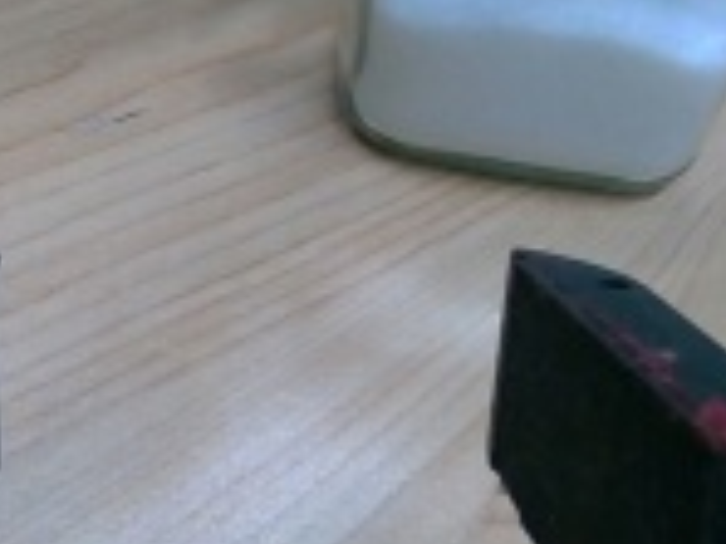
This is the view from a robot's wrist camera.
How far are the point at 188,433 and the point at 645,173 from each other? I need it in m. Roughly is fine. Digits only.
0.11
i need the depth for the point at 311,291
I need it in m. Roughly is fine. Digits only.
0.19
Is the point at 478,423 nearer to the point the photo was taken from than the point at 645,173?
yes
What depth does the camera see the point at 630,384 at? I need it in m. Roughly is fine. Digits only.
0.08
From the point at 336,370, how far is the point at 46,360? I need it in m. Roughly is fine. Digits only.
0.05
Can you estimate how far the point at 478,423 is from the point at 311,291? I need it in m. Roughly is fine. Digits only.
0.04
